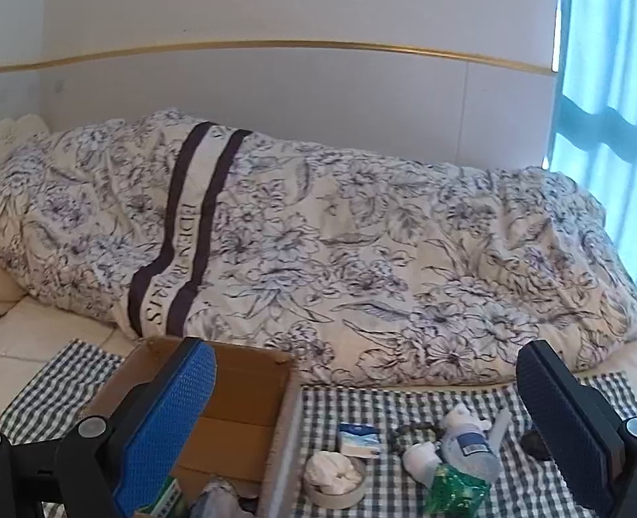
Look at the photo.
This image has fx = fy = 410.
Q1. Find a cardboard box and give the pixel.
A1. (221, 447)

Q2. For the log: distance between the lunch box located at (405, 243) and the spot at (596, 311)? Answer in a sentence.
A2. I can't find the lunch box in this picture.

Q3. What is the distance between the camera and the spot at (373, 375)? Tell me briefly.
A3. 0.652 meters.

